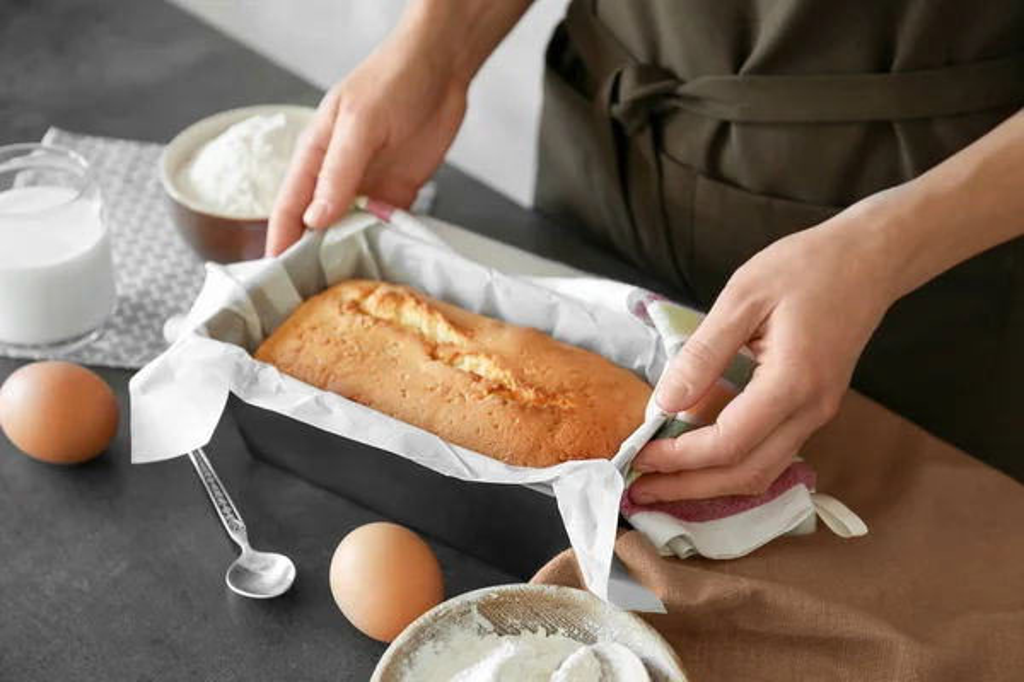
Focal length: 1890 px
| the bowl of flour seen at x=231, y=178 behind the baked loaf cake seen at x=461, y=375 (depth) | 6.9 in. |
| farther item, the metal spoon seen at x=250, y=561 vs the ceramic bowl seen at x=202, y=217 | The ceramic bowl. |
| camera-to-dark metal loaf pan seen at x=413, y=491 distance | 38.7 in. |
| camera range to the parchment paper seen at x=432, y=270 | 42.9 in. |
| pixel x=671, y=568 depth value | 37.1 in. |
